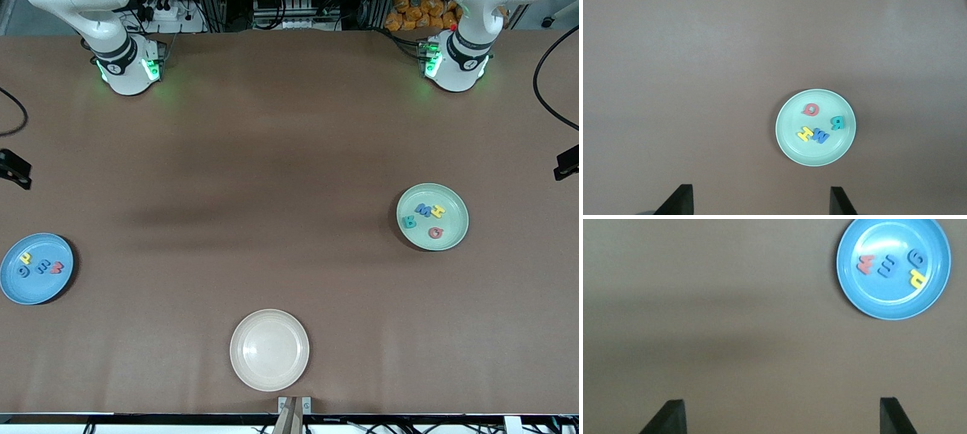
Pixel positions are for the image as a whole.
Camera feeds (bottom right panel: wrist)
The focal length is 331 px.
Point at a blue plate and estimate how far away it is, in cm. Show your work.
Location: (888, 225)
Edge pixels: (836, 262), (951, 262)
Apparent span = 951 - 836 = 115 px
Physical span ≈ 19.7 cm
Depth = focal length · physical span / apparent span = 331 · 19.7 / 115 = 56.7 cm
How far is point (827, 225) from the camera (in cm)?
56.8
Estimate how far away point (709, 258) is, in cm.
56.1
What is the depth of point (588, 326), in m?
0.56
